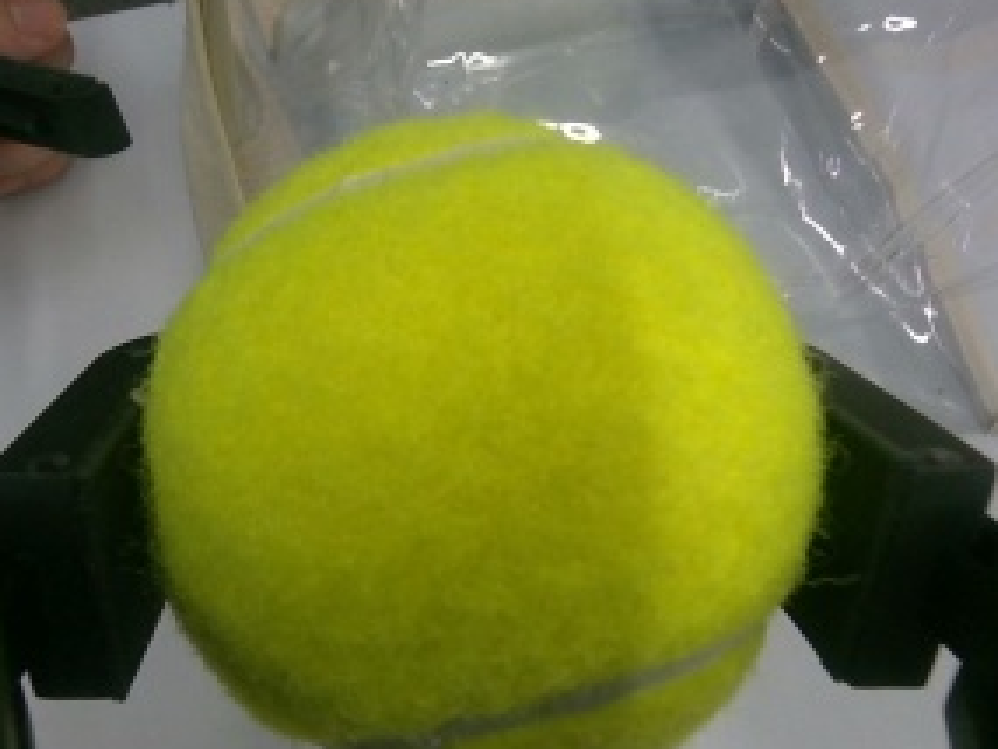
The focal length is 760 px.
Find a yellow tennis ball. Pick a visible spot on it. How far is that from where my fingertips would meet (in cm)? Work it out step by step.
Where the fingertips would meet: pixel (458, 439), depth ≈ 11.2 cm
Yellow tennis ball: pixel (481, 453), depth ≈ 6.1 cm
Ahead = object depth - fingertip depth = 6.1 - 11.2 = -5.1 cm
Right of the fingertips ≈ -0.2 cm
Down from the fingertips ≈ -0.2 cm
Distance = √(ahead² + right² + down²) = √((-5.1)² + (-0.2)² + (-0.2)²) = 5.1 cm
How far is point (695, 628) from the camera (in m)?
0.062
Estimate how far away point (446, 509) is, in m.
0.060
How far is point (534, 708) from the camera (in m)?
0.061
